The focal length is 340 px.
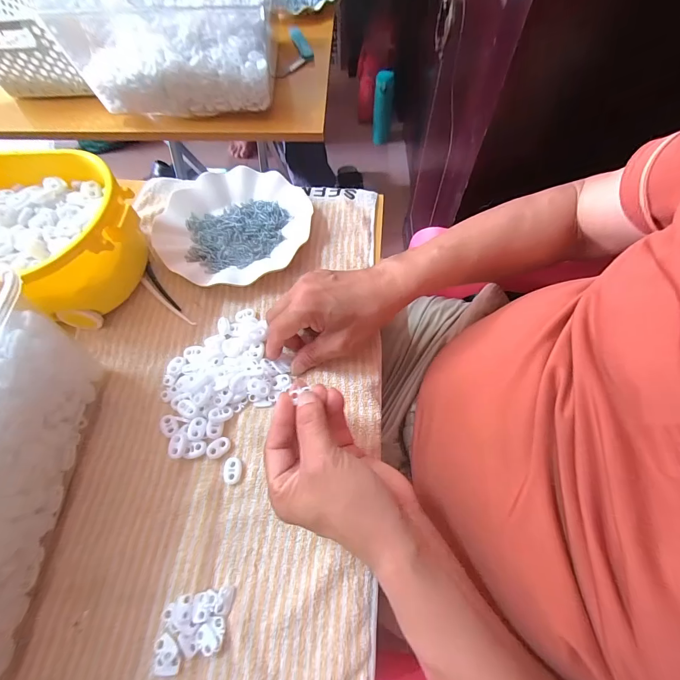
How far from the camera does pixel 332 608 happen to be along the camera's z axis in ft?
0.862

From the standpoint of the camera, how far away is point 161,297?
386mm

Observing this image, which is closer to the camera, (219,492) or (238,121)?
(219,492)

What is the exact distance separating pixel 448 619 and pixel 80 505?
1.009 ft

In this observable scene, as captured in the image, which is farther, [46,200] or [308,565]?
[46,200]

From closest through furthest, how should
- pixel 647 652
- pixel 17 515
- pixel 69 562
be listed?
pixel 647 652
pixel 17 515
pixel 69 562

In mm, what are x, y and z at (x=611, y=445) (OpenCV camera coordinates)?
(157, 61, 196)

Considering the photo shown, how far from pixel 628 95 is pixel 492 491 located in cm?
50.5

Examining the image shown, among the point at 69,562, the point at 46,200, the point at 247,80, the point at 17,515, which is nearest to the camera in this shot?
the point at 17,515

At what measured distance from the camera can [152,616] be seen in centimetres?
26.2

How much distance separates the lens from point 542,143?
18.65 inches

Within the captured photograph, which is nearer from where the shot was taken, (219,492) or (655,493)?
(655,493)

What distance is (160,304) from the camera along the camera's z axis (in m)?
0.384

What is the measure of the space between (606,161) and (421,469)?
511 millimetres

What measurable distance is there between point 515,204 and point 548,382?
208mm

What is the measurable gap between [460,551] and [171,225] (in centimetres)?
45.4

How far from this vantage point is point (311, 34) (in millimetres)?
657

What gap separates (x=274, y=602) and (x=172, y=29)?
68.4 centimetres

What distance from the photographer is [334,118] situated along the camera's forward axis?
5.027ft

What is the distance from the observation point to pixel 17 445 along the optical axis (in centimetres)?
24.4

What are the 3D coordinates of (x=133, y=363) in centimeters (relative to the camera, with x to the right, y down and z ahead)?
(-21.7, 2.5, 35.5)

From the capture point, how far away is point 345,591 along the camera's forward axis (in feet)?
0.874

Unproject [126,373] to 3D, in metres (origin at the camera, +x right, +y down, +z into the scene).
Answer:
(-0.221, 0.035, 0.351)
